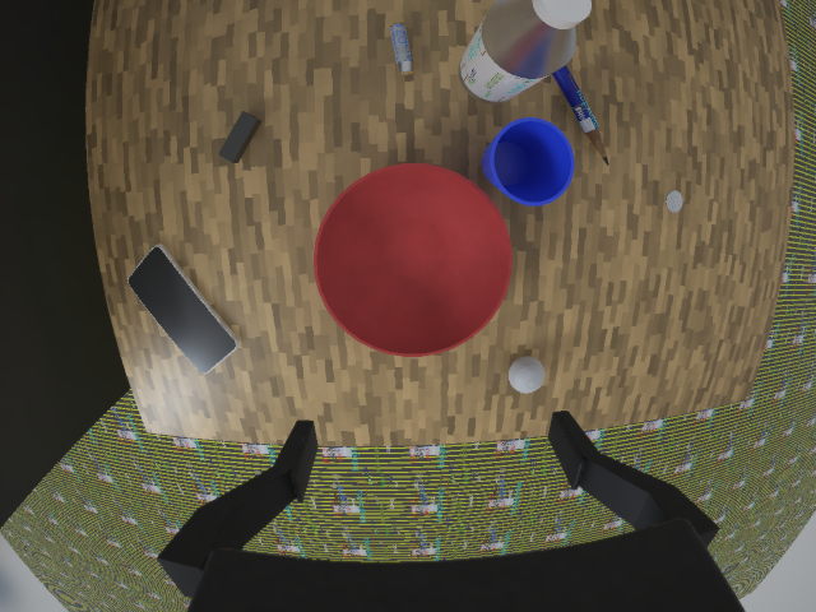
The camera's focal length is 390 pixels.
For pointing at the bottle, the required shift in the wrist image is up.
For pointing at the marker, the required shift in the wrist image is up.
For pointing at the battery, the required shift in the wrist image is up.
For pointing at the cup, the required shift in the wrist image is up.
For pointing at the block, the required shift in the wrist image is up.
